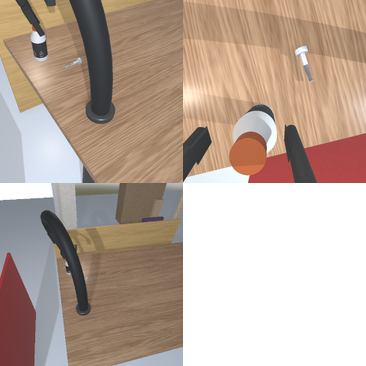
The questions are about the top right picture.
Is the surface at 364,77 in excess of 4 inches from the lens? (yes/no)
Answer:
yes
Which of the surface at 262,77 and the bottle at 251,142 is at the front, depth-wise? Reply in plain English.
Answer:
The bottle at 251,142 is closer.
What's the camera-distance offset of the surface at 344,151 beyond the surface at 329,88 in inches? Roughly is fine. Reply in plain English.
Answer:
17 inches more distance.
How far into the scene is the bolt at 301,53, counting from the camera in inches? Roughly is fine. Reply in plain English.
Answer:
I'd say 8 inches.
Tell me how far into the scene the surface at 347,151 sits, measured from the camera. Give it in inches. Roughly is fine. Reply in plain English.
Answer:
Its depth is about 26 inches.
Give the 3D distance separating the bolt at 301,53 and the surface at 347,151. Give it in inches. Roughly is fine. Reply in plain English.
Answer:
approx 29 inches
